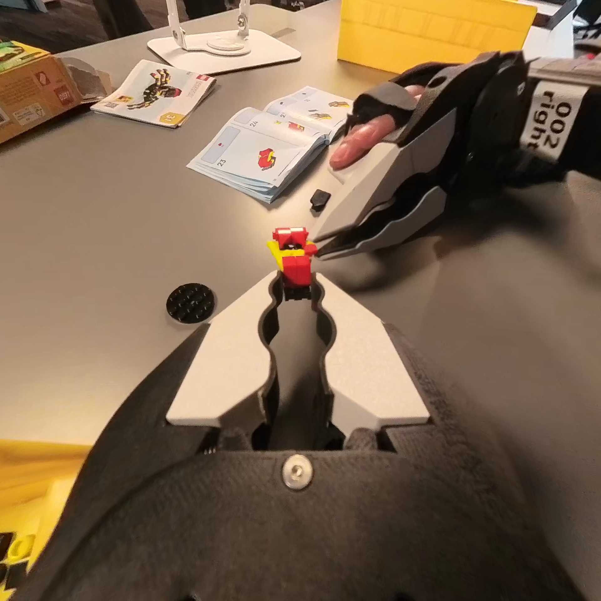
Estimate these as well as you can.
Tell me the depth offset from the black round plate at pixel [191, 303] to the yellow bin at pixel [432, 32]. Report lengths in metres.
0.215 m
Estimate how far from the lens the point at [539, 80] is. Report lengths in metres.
0.147 m
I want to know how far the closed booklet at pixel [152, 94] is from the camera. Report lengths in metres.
0.327 m
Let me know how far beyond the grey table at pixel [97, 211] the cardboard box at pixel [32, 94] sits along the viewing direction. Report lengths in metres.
0.036 m
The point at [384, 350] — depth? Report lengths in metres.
0.084 m
